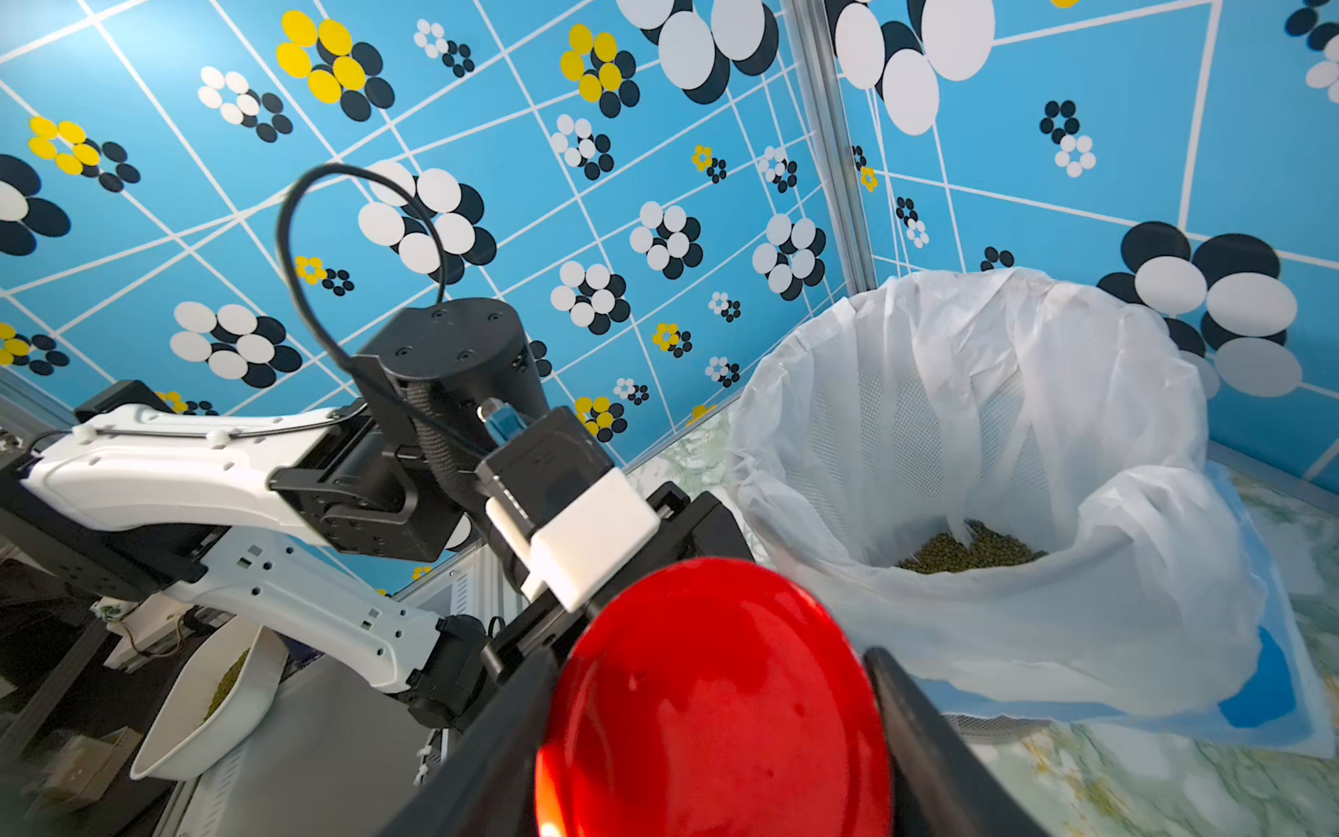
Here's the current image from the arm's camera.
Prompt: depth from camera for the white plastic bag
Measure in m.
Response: 0.304 m.

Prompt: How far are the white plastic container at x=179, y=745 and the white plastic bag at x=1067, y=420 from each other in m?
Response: 1.100 m.

